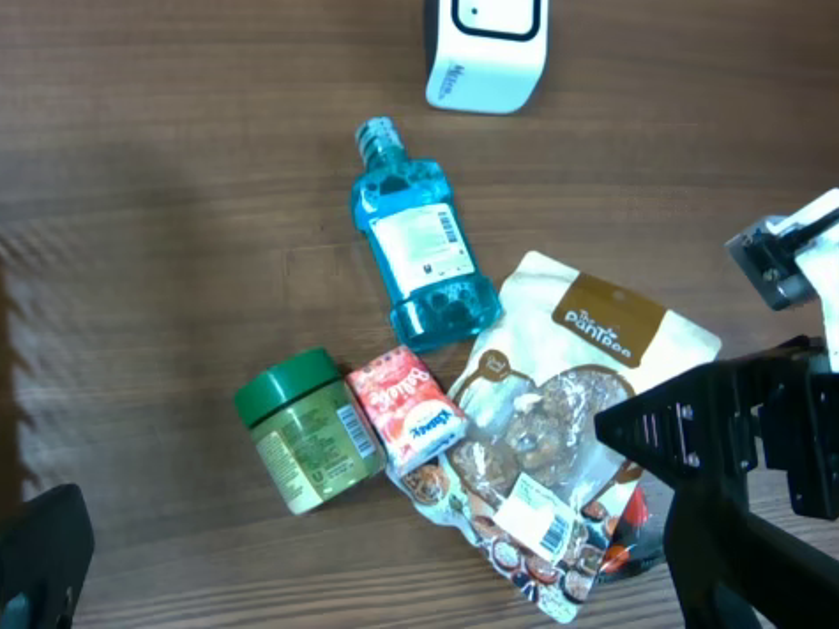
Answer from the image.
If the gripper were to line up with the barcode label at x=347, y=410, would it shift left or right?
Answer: left
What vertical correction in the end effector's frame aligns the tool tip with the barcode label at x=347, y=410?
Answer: 5.1 inches down
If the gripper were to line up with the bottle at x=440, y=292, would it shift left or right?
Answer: right
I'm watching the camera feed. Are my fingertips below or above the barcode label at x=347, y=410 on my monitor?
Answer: below
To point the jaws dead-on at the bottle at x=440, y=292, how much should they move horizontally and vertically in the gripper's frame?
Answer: 1.6 inches right / 3.6 inches down
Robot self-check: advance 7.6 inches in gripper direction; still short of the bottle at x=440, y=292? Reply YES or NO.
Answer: YES
